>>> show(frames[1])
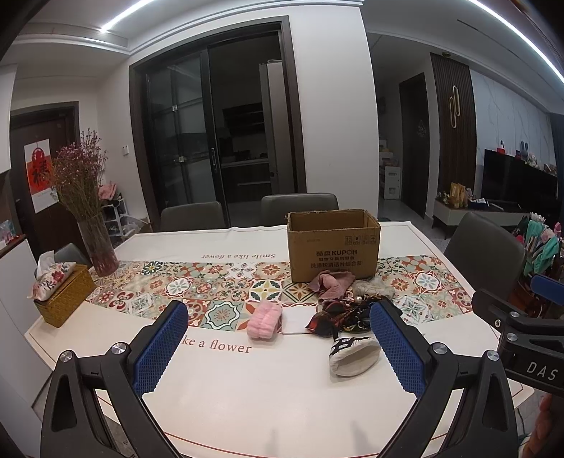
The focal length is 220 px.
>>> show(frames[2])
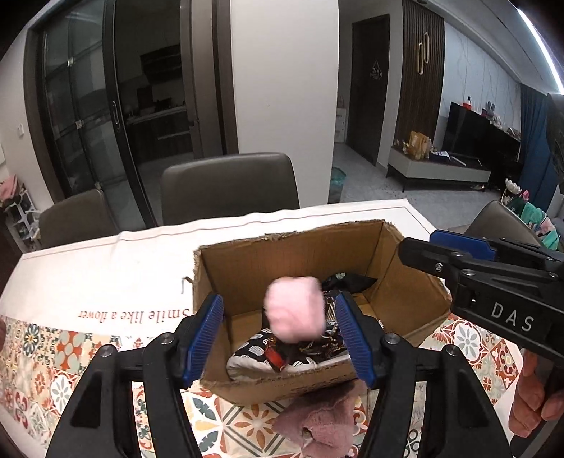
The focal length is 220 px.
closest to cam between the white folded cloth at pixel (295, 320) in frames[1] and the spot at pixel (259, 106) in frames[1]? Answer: the white folded cloth at pixel (295, 320) in frames[1]
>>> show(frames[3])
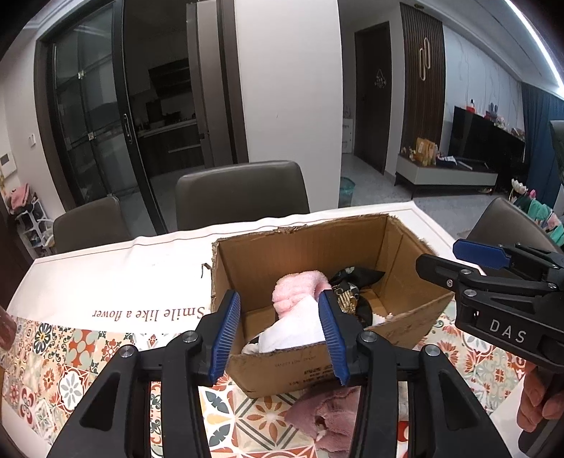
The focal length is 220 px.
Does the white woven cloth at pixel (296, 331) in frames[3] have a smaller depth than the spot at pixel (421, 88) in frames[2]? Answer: yep
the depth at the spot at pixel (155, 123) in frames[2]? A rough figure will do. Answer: approx. 256 cm
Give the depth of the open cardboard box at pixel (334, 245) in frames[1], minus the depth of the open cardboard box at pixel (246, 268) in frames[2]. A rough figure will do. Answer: 28 cm
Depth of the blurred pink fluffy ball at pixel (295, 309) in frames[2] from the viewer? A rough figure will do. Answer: approx. 22 cm
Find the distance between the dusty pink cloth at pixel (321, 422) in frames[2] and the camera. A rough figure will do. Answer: approx. 16 cm
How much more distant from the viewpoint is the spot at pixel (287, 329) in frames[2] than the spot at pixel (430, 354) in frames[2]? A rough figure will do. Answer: approx. 15 cm
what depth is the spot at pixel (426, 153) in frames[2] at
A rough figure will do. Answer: approx. 195 cm
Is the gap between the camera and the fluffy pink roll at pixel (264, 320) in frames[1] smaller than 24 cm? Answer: nope
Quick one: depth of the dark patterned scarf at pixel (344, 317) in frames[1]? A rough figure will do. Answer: approx. 42 cm
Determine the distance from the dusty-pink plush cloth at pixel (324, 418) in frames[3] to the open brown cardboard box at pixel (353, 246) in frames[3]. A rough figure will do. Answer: approx. 22 cm
